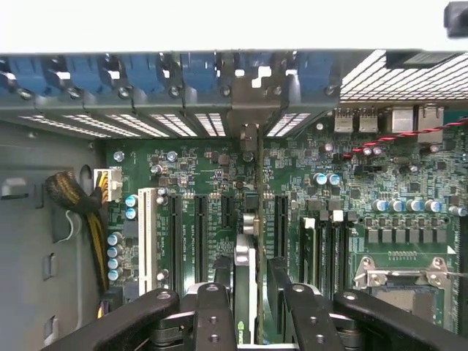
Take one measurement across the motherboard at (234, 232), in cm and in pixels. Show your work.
Real span ≈ 27.3 cm
Opposite edges: (107, 241), (459, 218)
Apparent span = √((459 - 107)² + (241 - 218)²) = 353 px
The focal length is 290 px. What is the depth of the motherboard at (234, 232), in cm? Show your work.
Depth = focal length × real span / apparent span = 290 × 27.3 / 353 = 22.4 cm
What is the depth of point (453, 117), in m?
0.209
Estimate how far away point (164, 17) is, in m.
0.071
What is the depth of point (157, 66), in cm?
10.3
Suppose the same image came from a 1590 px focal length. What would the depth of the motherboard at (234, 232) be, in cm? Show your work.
Depth = focal length × real span / apparent span = 1590 × 27.3 / 353 = 123.0 cm
